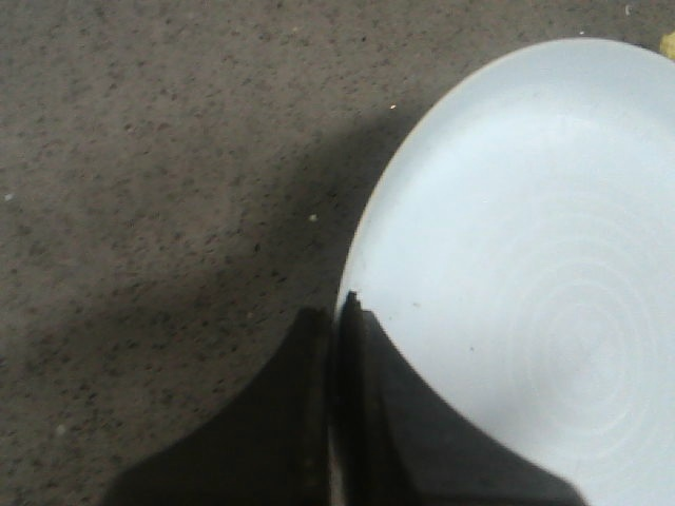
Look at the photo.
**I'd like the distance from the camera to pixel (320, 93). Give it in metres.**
around 0.256 metres

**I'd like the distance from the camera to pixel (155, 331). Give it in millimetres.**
around 207 millimetres

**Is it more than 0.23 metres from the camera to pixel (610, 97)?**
nope

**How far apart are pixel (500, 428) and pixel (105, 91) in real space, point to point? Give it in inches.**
around 8.1 inches

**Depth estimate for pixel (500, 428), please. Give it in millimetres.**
around 162 millimetres

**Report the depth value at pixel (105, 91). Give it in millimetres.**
around 229 millimetres

